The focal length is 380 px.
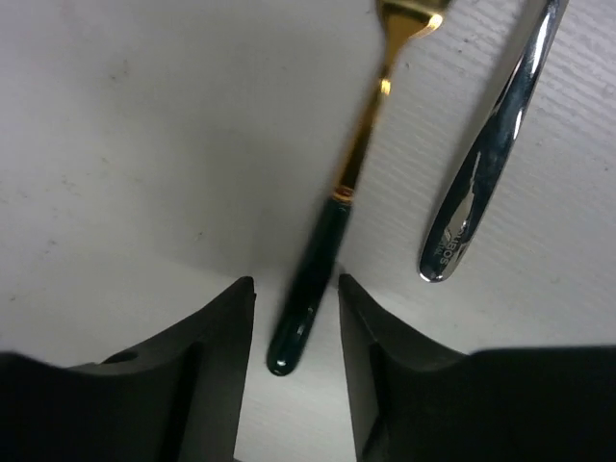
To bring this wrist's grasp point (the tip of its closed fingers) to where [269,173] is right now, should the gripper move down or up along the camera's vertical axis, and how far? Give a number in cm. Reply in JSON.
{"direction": "up", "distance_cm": 4.1}

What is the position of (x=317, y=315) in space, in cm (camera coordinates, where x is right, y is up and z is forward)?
(0.3, -3.4, 15.8)

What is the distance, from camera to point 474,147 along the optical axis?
4.79 inches

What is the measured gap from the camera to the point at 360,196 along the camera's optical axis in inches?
5.33

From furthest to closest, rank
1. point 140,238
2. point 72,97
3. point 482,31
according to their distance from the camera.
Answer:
point 140,238 > point 72,97 > point 482,31

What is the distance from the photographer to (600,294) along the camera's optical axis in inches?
5.56

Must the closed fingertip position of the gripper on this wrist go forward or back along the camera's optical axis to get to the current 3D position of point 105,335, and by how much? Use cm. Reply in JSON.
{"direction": "forward", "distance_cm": 2.8}

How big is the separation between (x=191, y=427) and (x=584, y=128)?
13.7cm

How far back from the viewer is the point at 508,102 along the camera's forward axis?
4.52 inches

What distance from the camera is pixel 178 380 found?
64mm

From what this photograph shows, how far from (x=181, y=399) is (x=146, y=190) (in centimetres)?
9.8

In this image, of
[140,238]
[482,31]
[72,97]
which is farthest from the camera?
[140,238]

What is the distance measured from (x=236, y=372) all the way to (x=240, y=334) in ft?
0.037

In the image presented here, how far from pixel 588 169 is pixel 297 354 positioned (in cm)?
12.8

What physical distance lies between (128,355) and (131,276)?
0.095m

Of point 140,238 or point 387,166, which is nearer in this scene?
point 387,166

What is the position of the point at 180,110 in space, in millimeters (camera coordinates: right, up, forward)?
(-44, 42, 129)

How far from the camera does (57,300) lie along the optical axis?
171 mm

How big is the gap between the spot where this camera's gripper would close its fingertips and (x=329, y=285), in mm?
13

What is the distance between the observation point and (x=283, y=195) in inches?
5.45

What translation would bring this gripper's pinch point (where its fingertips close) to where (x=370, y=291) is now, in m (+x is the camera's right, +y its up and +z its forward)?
(0.029, -0.004, 0.002)

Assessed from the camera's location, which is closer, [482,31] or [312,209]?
[482,31]

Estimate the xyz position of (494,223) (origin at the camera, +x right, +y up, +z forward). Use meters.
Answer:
(0.065, 0.004, 0.134)

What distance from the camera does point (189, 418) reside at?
0.069 meters

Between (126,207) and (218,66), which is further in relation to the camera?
(126,207)

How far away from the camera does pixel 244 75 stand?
0.122 m

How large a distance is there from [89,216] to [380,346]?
0.426ft
